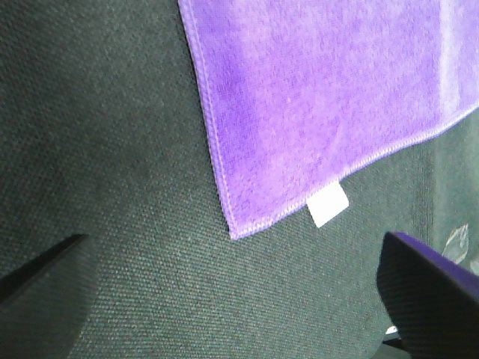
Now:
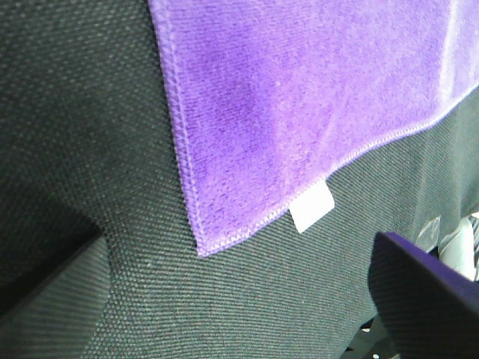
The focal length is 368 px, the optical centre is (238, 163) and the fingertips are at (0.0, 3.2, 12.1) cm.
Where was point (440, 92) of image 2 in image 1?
[442, 104]
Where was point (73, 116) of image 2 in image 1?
[138, 125]
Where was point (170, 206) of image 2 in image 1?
[205, 194]
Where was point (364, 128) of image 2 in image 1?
[372, 137]
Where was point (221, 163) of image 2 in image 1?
[246, 163]
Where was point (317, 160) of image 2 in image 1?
[329, 163]
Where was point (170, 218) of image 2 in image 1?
[206, 205]
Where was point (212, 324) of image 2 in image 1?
[245, 304]
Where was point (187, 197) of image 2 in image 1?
[220, 189]
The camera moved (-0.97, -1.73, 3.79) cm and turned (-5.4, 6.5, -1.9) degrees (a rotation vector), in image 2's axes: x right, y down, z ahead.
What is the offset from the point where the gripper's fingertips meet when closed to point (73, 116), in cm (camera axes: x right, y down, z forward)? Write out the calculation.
Same point in image 1: (138, 125)
Lens distortion: small
Without the rotation = (138, 125) rotated by (5.4, -6.5, 1.9) degrees = (92, 83)
Shift in y = 83 - 116 = -33 px
Pixels from centre = 83 - 163 = -80 px
Depth = (focal length * move down - pixels from centre * move ahead) / shift = (368 * (-1.73) - (-80) * 3.79) / (-33) = (-636.64 - (-303.2)) / (-33) = -333.44 / (-33) = 10.1 cm
Right of the camera = (x - centre x) * depth / focal length = (73 - 238) * 10.1 / 368 = -4.5 cm
Down from the camera = (y - centre y) * depth / focal length = (116 - 163) * 10.1 / 368 = -1.3 cm
From the fingertips = (right, down, depth) - fingertips = (-4.5, -1.3, 10.1) - (0.0, 3.2, 12.1) = (-4.5, -4.5, -2.0) cm
Would closing now pinch that exact spot? no
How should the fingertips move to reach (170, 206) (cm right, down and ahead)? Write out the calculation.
Same point in image 1: (205, 194)
Lens distortion: small
Without the rotation = (205, 194) rotated by (5.4, -6.5, 1.9) degrees = (162, 158)
Shift in y = 158 - 206 = -48 px
Pixels from centre = 158 - 163 = -5 px
Depth = (focal length * move down - pixels from centre * move ahead) / shift = (368 * (-1.73) - (-5) * 3.79) / (-48) = (-636.64 - (-18.95)) / (-48) = -617.69 / (-48) = 12.9 cm
Right of the camera = (x - centre x) * depth / focal length = (170 - 238) * 12.9 / 368 = -2.4 cm
Down from the camera = (y - centre y) * depth / focal length = (206 - 163) * 12.9 / 368 = 1.5 cm
From the fingertips = (right, down, depth) - fingertips = (-2.4, 1.5, 12.9) - (0.0, 3.2, 12.1) = (-2.4, -1.7, 0.8) cm
Would closing now pinch that exact spot? maybe
